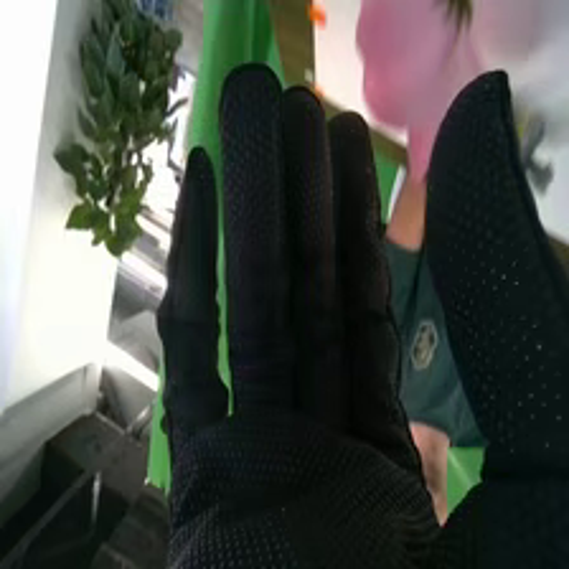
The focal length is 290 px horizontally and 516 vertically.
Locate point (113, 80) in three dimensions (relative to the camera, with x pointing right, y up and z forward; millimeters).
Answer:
(-1296, 848, 2116)

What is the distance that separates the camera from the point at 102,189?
2251 mm

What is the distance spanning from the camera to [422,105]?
104 millimetres

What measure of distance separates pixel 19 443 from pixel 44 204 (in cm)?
112.8

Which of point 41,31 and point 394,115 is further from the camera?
point 41,31

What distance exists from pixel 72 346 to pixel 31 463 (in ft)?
1.965

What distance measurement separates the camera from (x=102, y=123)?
2.125 metres

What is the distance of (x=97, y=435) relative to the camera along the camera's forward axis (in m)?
2.629

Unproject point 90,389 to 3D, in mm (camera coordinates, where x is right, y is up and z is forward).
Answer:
(-1991, -610, 2874)

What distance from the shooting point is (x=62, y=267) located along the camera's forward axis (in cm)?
229.8

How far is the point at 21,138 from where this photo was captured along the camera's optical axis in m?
1.874

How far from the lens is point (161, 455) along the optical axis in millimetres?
1343

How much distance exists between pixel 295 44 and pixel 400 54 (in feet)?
0.474

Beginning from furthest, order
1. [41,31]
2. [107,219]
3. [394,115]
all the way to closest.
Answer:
[107,219] > [41,31] > [394,115]

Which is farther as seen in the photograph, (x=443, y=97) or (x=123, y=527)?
(x=123, y=527)

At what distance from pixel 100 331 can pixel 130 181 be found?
1.101 meters

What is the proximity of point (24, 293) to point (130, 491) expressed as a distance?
3.868ft

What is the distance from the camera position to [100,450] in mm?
2539

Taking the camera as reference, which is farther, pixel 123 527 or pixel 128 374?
pixel 128 374

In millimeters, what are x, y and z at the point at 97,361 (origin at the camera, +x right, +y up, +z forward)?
(-1945, -459, 2924)

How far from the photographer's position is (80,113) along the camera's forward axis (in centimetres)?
213.2

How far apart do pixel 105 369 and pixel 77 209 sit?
1.082m

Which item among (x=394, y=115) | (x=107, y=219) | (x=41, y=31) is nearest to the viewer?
(x=394, y=115)
